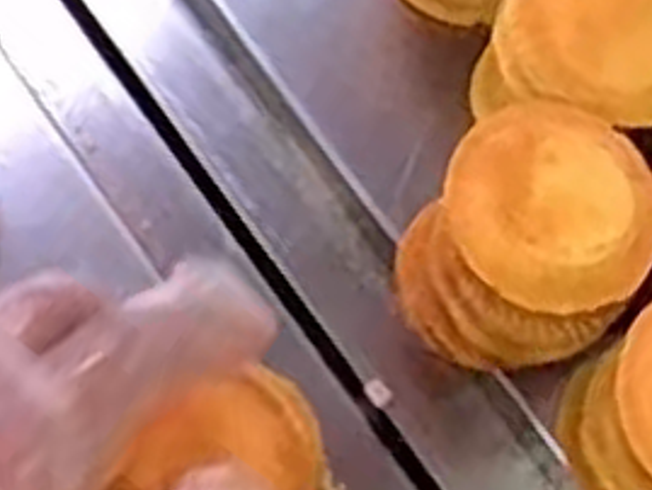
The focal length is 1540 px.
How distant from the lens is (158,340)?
0.37 meters

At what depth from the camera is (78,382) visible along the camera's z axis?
36.0 centimetres

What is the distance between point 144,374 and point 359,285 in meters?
0.23

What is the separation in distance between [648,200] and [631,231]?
0.047 ft

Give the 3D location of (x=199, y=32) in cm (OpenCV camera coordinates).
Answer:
(-5.2, -8.7, 63.4)

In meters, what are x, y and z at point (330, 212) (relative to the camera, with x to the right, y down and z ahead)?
(0.002, -0.013, 0.601)

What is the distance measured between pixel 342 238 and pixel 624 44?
14.2cm

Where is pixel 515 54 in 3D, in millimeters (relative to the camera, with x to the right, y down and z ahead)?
(65, -66, 528)

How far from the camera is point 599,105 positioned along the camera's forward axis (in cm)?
51.1

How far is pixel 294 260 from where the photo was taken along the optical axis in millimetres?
595

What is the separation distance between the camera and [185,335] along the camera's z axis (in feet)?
1.23

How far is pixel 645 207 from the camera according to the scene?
496mm

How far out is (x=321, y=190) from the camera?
60.5 cm

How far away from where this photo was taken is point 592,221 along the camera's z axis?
0.49m

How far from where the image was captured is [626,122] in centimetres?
51.5
